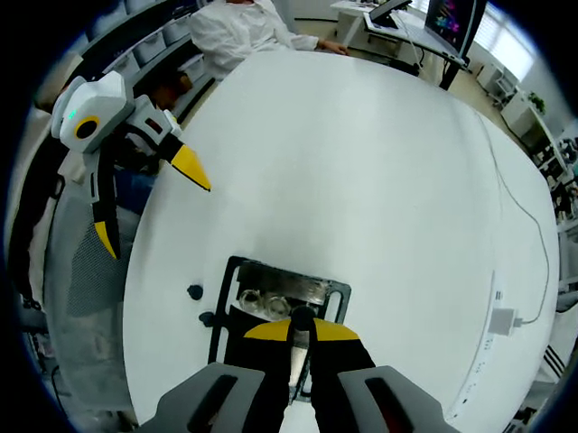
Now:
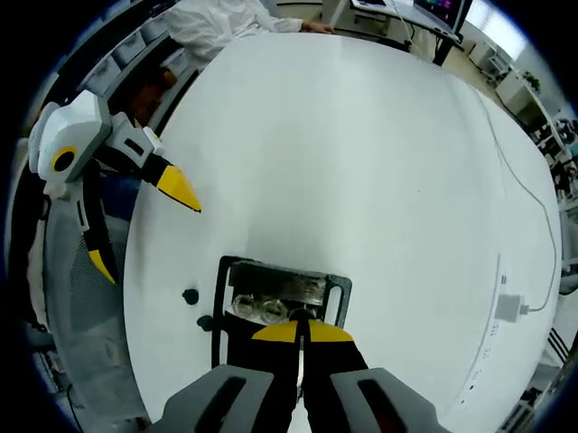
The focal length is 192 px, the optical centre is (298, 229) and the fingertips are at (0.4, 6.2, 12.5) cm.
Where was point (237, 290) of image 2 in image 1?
[243, 286]
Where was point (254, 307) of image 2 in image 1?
[259, 302]
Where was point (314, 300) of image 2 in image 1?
[316, 300]
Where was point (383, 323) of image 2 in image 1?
[379, 329]
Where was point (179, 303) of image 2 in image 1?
[183, 297]
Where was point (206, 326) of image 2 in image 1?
[207, 321]
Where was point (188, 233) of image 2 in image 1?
[198, 229]
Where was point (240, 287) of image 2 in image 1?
[247, 283]
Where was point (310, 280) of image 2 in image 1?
[313, 281]
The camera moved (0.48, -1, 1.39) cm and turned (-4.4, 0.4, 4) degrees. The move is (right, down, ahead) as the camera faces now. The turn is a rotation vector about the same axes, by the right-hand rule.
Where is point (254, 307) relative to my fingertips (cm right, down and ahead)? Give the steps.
In image 1: (259, 302)
Lens distortion: small
Without the rotation = (259, 302) rotated by (4.4, -0.4, -4) degrees = (263, 288)
Parallax in y = 288 - 307 = -19 px
Pixels from centre = 288 - 229 = 59 px
Depth = (focal length * move down - pixels from centre * move ahead) / parallax = (192 * (-1) - 59 * 1.39) / (-19) = (-192 - 82.01) / (-19) = -274.01 / (-19) = 14.4 cm
Right of the camera ≈ -3.6 cm
Down from the camera ≈ 6.4 cm
From the fingertips = (right, down, depth) - fingertips = (-3.6, 6.4, 14.4) - (0.4, 6.2, 12.5) = (-4.0, 0.2, 1.9) cm
Between the fingers? no
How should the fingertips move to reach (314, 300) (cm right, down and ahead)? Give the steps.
In image 1: (316, 300)
Lens distortion: small
Without the rotation = (316, 300) rotated by (4.4, -0.4, -4) degrees = (319, 282)
Parallax in y = 282 - 300 = -18 px
Pixels from centre = 282 - 229 = 53 px
Depth = (focal length * move down - pixels from centre * move ahead) / parallax = (192 * (-1) - 53 * 1.39) / (-18) = (-192 - 73.67) / (-18) = -265.67 / (-18) = 14.8 cm
Right of the camera ≈ 1.3 cm
Down from the camera ≈ 5.8 cm
From the fingertips = (right, down, depth) - fingertips = (1.3, 5.8, 14.8) - (0.4, 6.2, 12.5) = (0.9, -0.4, 2.3) cm
Between the fingers? no
